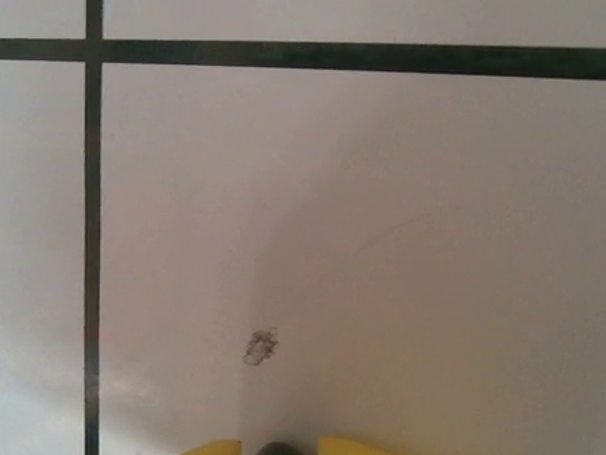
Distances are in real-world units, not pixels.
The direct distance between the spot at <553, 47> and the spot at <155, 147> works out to 64 mm.
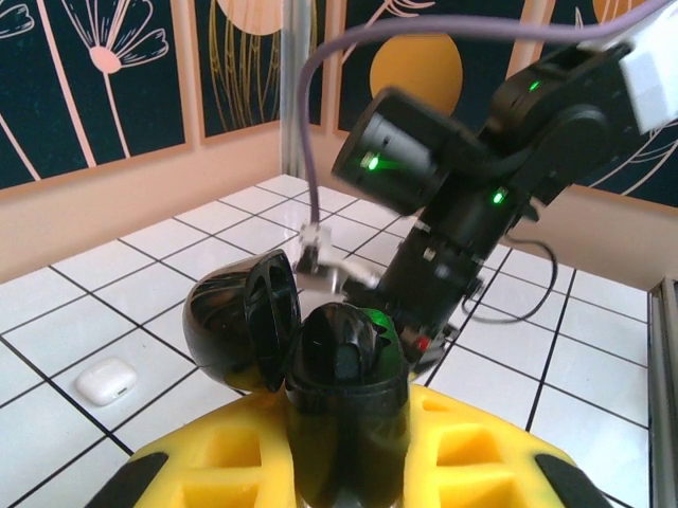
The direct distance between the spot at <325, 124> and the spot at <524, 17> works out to 410 mm.
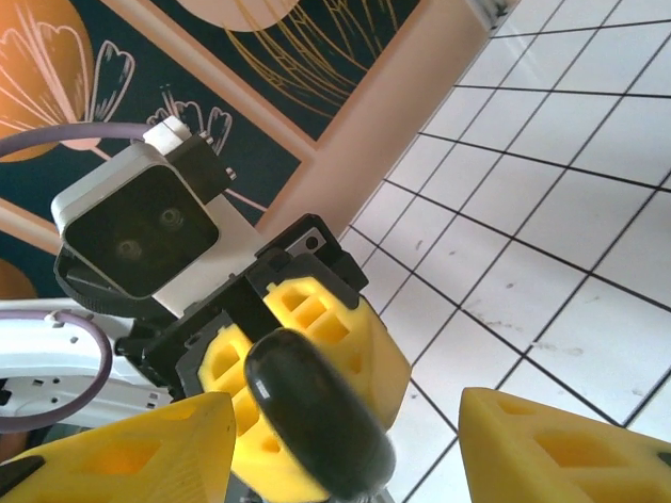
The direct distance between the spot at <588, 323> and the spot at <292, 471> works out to 357 mm.
